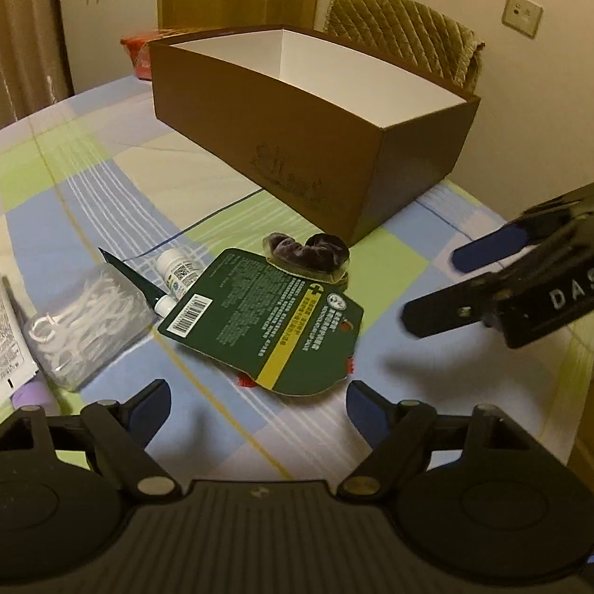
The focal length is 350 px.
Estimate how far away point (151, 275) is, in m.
0.266
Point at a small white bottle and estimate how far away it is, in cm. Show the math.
Location: (179, 273)
Opposite edges: (165, 282), (188, 259)
Span in the image = √((188 − 165)² + (282 − 259)²) = 33 px
Actual span ≈ 2.4 cm
Distance = focal length × actual span / span in the image = 350 × 2.4 / 33 = 25.5 cm
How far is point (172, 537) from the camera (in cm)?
4.6
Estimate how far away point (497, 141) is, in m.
0.642
